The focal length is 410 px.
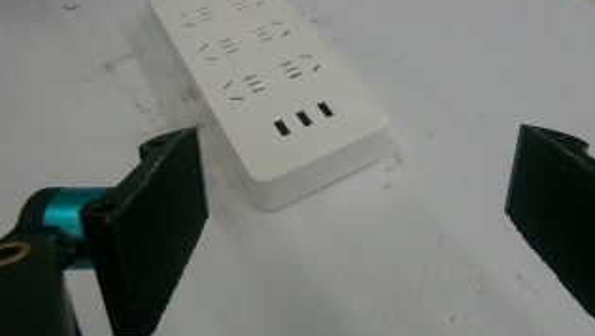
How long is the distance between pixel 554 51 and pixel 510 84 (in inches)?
2.18

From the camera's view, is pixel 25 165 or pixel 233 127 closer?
pixel 233 127

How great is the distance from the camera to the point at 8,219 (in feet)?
0.771

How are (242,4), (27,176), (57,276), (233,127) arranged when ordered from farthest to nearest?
(242,4) > (27,176) > (233,127) > (57,276)

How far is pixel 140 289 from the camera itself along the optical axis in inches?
3.10

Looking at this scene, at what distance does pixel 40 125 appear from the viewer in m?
0.277

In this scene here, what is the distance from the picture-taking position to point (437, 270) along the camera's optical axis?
0.664 feet

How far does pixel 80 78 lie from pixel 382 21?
23.2cm

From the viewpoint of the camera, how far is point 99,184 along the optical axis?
24.6 cm

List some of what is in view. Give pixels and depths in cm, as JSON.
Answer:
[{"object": "strip", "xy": [269, 68], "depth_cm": 25.6}]

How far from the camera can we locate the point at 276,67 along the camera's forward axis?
0.257m

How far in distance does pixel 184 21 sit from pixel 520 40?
0.827ft

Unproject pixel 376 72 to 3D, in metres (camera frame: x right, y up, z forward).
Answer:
(0.057, 0.069, 0.293)

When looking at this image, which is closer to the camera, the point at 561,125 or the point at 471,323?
the point at 471,323

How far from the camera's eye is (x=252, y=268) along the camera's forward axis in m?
0.209

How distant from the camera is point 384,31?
0.324m

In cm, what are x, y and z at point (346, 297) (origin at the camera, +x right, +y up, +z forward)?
(2.4, -6.3, 19.7)

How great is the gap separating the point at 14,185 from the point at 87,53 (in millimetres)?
120
